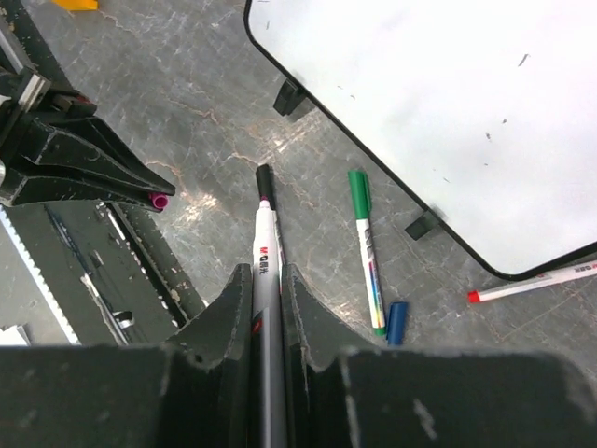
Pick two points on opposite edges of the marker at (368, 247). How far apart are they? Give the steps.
True span ≈ 14.0 cm
Edge pixels: (356, 171), (382, 335)
Span in the image = √((382 - 356)² + (335 - 171)²) = 166 px
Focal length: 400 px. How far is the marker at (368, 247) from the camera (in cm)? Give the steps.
Distance = focal length × true span / span in the image = 400 × 14.0 / 166 = 33.7 cm
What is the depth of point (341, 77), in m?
0.30
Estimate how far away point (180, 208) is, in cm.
39.6
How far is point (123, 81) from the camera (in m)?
0.41
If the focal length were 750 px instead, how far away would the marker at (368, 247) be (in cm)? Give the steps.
Distance = focal length × true span / span in the image = 750 × 14.0 / 166 = 63.3 cm
